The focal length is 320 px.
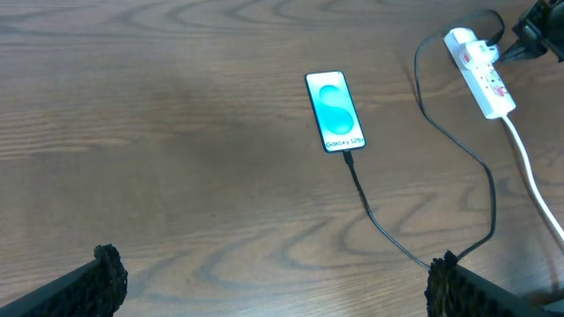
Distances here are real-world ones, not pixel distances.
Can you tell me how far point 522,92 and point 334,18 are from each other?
422 millimetres

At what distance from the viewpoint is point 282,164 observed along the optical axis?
52.1cm

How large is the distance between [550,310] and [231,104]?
0.597 metres

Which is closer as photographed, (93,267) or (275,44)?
(93,267)

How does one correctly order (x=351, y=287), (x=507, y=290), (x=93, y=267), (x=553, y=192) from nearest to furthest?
(x=93, y=267) → (x=351, y=287) → (x=507, y=290) → (x=553, y=192)

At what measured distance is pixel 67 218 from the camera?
436 mm

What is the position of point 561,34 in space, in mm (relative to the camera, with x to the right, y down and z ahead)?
(446, -198, 518)

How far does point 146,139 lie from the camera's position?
1.634 feet

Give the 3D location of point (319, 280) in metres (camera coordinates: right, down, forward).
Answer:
(0.055, 0.178, 0.463)

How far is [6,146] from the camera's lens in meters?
0.458

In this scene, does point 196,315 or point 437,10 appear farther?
point 437,10

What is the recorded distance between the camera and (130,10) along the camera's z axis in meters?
0.585

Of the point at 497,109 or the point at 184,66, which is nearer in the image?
the point at 184,66

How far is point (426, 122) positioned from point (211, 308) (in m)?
0.489

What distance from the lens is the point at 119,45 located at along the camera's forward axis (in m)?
0.553

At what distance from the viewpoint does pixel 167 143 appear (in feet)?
1.643

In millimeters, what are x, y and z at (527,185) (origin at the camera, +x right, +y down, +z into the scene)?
(448, 50, 585)

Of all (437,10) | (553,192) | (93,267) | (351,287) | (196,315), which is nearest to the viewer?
(93,267)

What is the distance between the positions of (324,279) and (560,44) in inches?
21.37

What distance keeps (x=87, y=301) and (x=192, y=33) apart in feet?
1.918

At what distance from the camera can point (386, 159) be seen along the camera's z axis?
0.557 m

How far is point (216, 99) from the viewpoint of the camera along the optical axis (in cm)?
54.5

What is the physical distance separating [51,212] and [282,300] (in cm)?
34.6
